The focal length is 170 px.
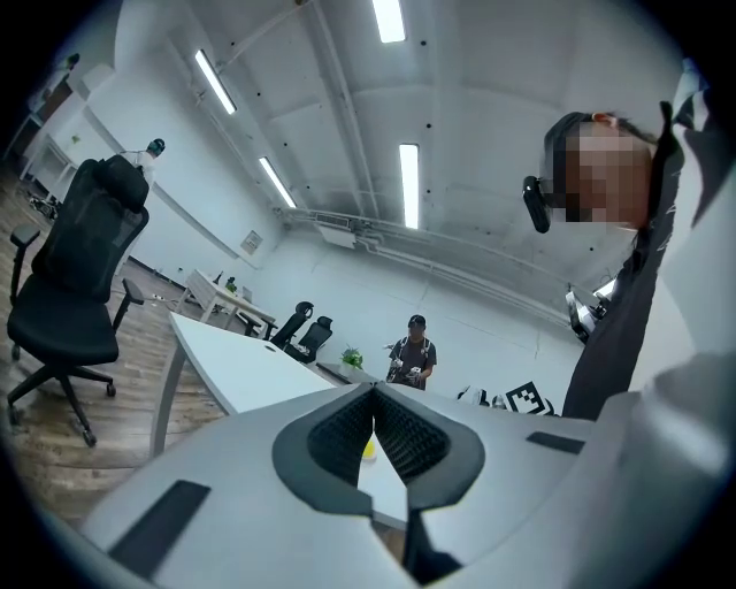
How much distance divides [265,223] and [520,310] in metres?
6.702

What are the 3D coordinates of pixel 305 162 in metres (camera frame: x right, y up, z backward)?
(-1.356, 2.829, -2.969)

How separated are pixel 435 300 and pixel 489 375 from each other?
168.4 cm

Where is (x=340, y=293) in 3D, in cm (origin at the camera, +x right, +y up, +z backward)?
(-64.3, 7.4, -379.4)

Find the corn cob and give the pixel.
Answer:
(368, 450)

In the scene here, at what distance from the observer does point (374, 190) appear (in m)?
3.132

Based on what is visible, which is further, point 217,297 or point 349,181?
point 349,181

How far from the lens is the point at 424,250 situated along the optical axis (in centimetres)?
363.8

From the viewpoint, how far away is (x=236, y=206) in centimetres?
343.2

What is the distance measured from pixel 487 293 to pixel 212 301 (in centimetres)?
394.0

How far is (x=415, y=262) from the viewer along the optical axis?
3.190m

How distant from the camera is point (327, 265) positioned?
13.881 ft

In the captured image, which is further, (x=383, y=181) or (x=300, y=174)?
(x=300, y=174)

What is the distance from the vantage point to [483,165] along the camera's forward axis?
1876mm

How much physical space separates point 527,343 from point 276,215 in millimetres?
6994

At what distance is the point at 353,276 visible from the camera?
3.924 m

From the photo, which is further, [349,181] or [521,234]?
[349,181]

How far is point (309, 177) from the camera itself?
3324mm
